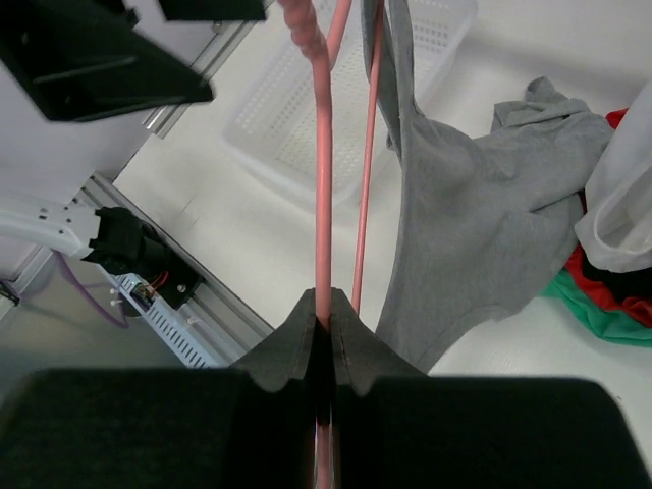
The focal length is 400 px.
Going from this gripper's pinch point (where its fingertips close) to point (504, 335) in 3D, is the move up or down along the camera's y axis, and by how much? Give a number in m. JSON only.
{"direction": "down", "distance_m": 0.085}

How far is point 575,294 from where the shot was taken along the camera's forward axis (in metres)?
0.404

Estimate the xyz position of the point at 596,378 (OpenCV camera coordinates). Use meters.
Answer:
(0.292, 0.139, 0.426)

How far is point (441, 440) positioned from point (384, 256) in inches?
20.84

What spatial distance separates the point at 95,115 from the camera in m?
0.202

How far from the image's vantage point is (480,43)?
0.614 metres

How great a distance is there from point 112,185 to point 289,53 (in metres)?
0.453

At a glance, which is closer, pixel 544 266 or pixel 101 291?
pixel 544 266

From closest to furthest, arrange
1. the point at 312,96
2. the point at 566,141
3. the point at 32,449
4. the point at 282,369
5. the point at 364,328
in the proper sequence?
the point at 32,449
the point at 282,369
the point at 364,328
the point at 566,141
the point at 312,96

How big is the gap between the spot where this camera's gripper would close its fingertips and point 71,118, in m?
0.163

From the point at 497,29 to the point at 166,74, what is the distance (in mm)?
602

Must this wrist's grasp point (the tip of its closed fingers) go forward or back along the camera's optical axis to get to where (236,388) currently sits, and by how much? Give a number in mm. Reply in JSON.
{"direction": "back", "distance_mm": 114}

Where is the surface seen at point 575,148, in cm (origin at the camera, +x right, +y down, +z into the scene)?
(28.3, -11.6, 44.9)

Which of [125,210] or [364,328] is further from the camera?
[125,210]

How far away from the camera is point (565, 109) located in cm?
50.1

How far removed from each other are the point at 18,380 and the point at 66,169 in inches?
16.07

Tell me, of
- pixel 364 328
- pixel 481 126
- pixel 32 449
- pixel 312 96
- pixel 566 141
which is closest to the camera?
pixel 32 449

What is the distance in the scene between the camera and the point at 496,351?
18.40 inches

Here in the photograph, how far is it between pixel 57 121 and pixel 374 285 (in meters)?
0.416

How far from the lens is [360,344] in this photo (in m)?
0.090

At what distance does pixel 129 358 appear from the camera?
2.132 feet

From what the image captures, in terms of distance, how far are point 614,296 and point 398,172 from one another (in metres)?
0.314

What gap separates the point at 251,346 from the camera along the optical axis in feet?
1.891

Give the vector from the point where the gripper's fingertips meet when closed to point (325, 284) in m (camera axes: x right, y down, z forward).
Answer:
(0.001, -0.007, -0.028)

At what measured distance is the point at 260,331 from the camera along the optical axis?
579 mm

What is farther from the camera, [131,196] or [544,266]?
[131,196]

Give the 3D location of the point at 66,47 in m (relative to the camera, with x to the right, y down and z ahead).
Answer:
(-0.121, -0.094, 0.182)
